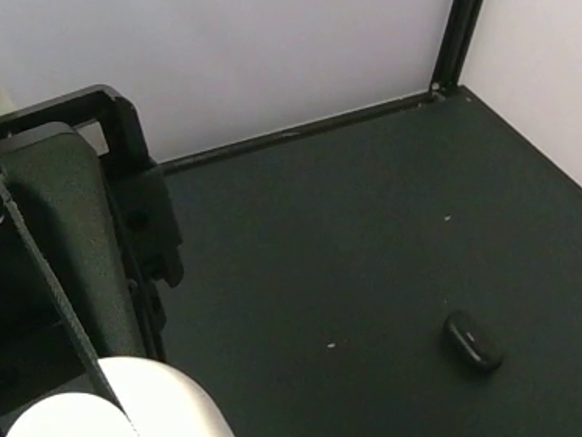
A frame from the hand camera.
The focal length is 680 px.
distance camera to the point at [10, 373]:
17.3 cm
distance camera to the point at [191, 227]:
71.4 cm
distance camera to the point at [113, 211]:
16.8 cm
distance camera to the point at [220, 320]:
63.2 cm
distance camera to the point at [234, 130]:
88.0 cm
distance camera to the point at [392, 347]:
62.5 cm
